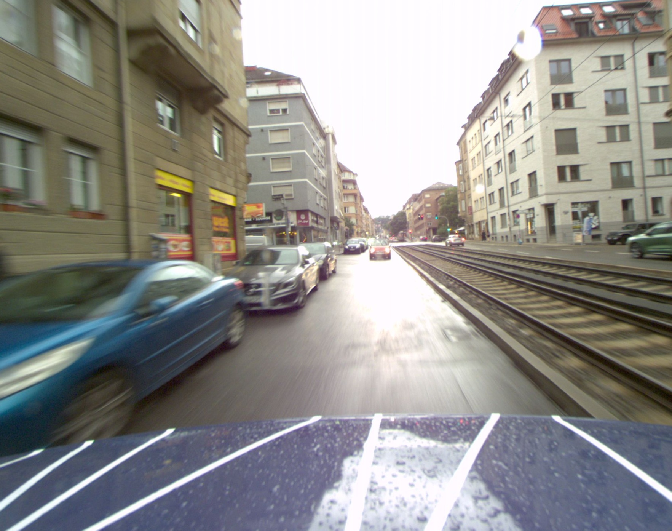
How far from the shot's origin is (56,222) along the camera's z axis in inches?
320

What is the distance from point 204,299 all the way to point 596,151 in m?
38.0

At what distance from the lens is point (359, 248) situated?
1361 inches

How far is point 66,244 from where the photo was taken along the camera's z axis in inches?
327

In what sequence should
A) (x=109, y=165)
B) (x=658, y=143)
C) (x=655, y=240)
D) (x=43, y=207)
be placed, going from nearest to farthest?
1. (x=43, y=207)
2. (x=109, y=165)
3. (x=655, y=240)
4. (x=658, y=143)

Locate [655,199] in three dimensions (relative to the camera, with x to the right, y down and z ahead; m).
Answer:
(32.02, -6.51, 30.47)

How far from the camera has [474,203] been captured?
56250 mm

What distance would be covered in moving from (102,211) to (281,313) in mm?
5562

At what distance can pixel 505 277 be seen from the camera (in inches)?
463

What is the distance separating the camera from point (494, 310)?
279 inches

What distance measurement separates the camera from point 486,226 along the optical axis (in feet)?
169

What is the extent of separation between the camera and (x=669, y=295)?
7.21 metres

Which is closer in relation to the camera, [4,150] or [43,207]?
[4,150]

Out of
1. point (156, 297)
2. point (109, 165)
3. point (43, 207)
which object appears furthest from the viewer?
point (109, 165)

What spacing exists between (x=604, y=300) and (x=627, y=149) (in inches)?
1321

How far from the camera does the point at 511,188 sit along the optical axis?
3884 cm

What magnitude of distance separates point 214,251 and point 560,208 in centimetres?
3077

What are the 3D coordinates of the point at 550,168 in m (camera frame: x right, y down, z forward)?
(20.67, -9.20, 30.22)

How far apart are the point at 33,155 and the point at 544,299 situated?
37.8ft

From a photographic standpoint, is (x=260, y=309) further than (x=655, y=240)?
No

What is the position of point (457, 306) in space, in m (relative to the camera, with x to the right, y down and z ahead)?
(2.65, 0.87, 7.23)

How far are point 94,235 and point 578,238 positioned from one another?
1321 inches

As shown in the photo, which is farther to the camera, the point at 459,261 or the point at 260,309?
the point at 459,261
